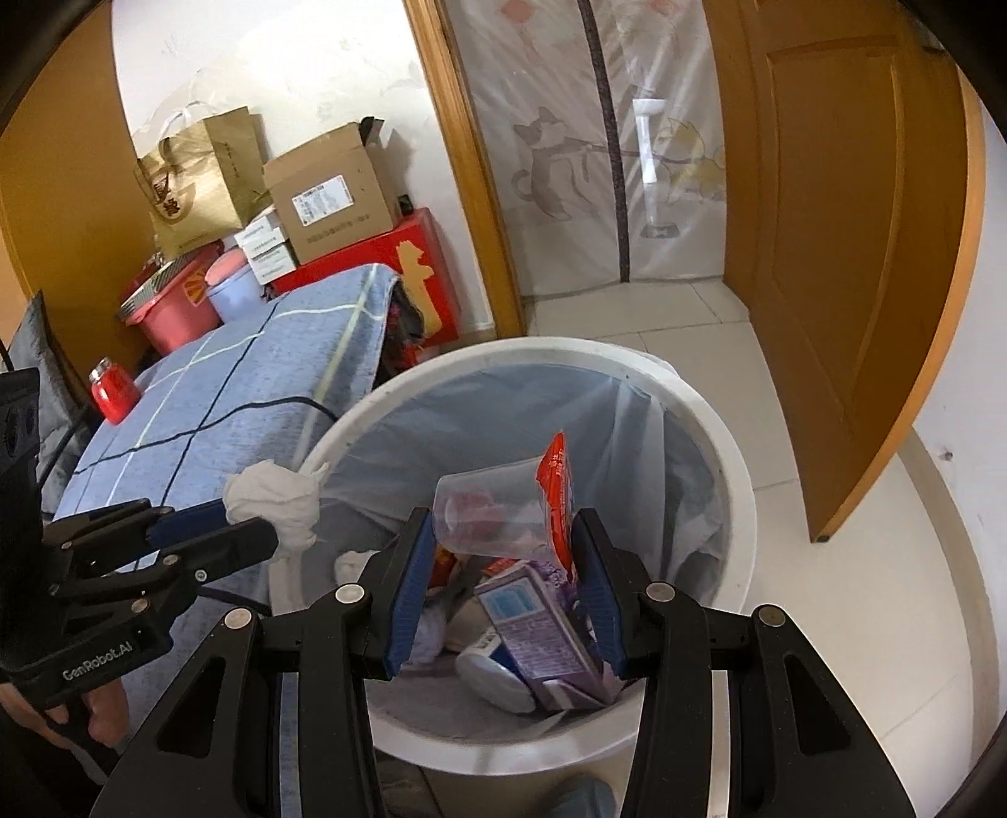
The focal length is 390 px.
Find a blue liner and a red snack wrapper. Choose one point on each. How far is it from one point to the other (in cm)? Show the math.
Blue liner: at (630, 428), depth ~ 22.6 cm
Red snack wrapper: at (557, 497), depth ~ 9.9 cm
Offset in the image plane ~ 6.6 cm
Depth offset = 22.6 - 9.9 = 12.7 cm
Distance = sqrt(offset in the image plane**2 + depth offset**2) = sqrt(6.6**2 + 12.7**2) = 14.3 cm
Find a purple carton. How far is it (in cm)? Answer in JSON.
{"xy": [545, 635], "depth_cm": 13.4}
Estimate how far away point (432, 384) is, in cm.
25.8
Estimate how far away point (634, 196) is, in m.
1.034
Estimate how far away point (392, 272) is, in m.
0.440
